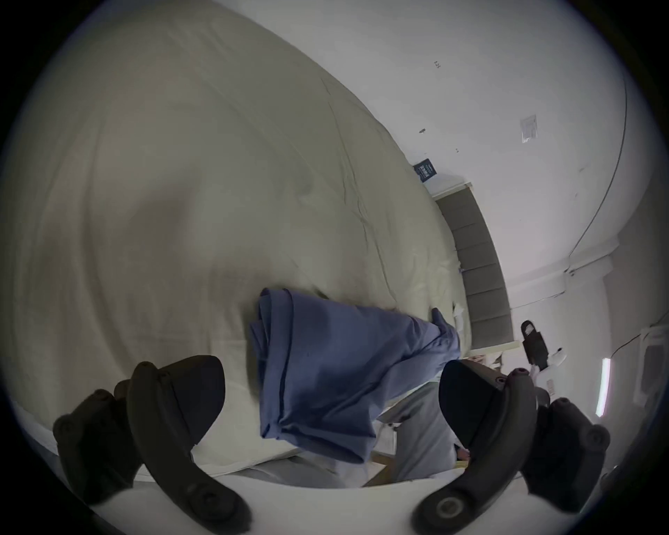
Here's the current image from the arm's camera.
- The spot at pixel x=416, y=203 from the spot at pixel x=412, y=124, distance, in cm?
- 60.7 cm.
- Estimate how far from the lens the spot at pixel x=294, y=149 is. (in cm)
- 22.6 cm.
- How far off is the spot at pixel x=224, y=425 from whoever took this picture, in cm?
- 9.2 cm.
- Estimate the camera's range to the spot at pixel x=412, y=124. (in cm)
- 87.9 cm.
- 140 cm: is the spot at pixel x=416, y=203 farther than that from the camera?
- Nope.
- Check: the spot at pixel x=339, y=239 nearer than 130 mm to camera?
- Nope.
